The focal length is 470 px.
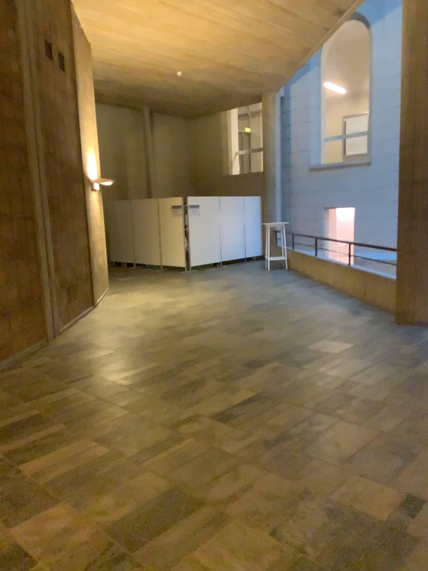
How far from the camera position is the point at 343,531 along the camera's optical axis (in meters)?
2.25

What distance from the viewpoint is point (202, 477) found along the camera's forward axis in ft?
8.96

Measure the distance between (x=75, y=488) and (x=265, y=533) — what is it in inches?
43.3

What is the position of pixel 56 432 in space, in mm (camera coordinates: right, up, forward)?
(-1116, -1088, 3344)

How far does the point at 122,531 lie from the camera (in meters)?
2.30

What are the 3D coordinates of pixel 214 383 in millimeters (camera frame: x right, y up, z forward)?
(8, -937, 4230)

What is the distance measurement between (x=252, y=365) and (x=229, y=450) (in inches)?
65.8

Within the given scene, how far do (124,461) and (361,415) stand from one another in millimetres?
1722

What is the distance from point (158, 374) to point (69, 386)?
32.1 inches

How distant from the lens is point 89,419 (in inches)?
140

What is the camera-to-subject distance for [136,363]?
4844 millimetres

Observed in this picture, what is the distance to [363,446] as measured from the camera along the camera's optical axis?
9.88 ft

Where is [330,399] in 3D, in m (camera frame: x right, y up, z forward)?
(0.93, -0.96, 3.76)

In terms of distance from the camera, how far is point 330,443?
3.06 metres

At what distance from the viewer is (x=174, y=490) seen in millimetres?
2613

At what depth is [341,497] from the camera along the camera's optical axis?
2498 millimetres
